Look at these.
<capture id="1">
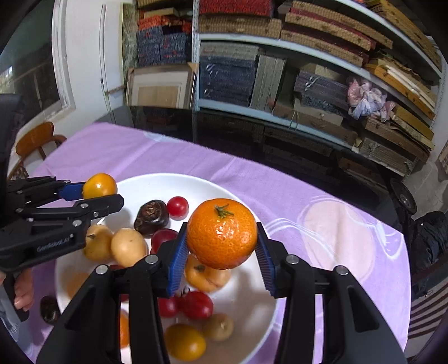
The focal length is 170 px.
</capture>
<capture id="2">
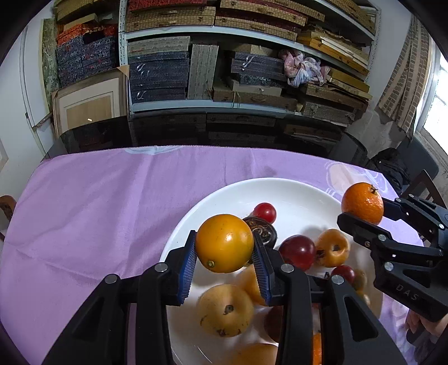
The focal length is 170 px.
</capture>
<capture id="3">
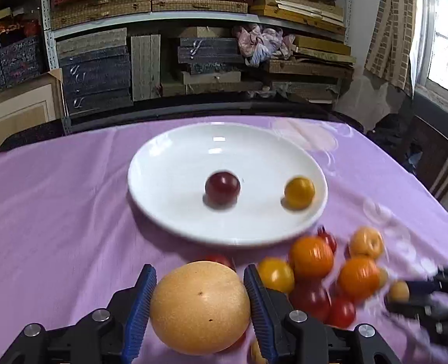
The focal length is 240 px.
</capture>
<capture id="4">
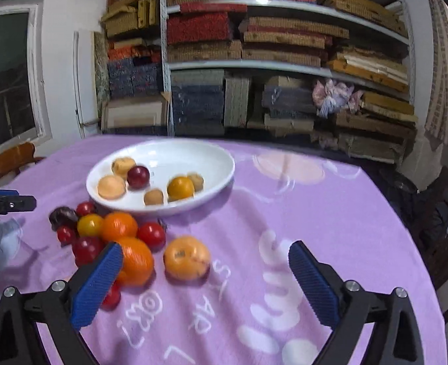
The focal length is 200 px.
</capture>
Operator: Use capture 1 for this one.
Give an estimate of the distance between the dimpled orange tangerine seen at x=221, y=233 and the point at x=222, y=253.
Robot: Best guess: 0.4 in.
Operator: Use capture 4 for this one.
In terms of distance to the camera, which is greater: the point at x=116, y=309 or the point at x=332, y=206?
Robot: The point at x=332, y=206 is more distant.
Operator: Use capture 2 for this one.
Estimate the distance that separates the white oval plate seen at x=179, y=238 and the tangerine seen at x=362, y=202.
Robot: It comes to 6.5 in.
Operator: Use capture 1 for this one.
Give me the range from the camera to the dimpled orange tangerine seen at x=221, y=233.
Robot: It's about 3.6 in away.
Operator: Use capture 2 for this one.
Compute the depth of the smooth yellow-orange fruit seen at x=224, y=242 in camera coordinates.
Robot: Close to 3.7 in.
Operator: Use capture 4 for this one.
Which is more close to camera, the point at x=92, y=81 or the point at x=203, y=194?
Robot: the point at x=203, y=194
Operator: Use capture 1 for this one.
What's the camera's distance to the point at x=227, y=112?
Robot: Estimated at 48.3 in.
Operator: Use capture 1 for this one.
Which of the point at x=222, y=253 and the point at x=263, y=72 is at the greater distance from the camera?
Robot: The point at x=263, y=72 sits farther back.
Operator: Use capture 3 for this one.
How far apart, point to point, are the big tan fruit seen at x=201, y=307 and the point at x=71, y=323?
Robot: Estimated: 6.3 in.
